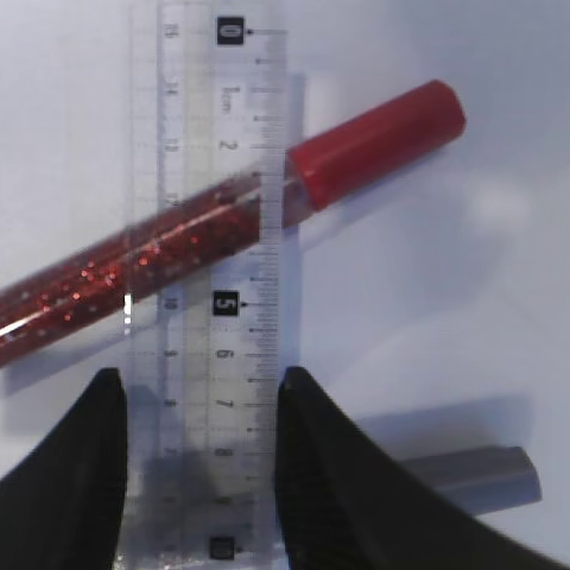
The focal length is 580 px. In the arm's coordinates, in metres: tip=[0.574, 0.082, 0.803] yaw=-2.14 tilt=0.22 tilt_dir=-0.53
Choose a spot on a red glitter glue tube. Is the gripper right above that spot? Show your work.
Red glitter glue tube: pixel (61, 298)
Spot straight below the gripper: (198, 379)
Offset right in the picture ~ -0.028 m
Offset up in the picture ~ 0.018 m
Picture right, in the arm's axes = (cos(yaw), sin(yaw)) = (cos(-2.14), sin(-2.14)) = (-0.539, -0.842)
Picture up, in the arm's axes = (-sin(yaw), cos(yaw)) = (0.842, -0.539)
Move = offset right * picture right + offset up * picture up = -0.028 * (-0.539, -0.842) + 0.018 * (0.842, -0.539) = (0.030, 0.014) m
Goal = tip + move = (0.574, 0.082) + (0.030, 0.014) = (0.604, 0.096) m
Distance to move = sqrt(0.030**2 + 0.014**2) = 0.033 m
Lined up (within 0.02 m)? 0.033 >= 0.02, so no
